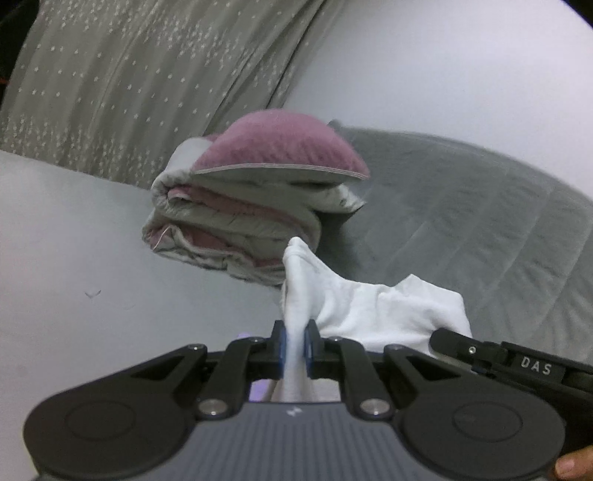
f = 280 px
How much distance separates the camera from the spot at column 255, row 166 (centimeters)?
59.2 cm.

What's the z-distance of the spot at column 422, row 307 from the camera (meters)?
0.201 m.

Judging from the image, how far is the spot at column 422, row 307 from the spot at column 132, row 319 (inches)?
17.8 in.

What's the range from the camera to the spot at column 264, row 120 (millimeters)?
636 mm.

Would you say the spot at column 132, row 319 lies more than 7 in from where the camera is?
Yes.

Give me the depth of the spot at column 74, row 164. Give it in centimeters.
144.4 cm.

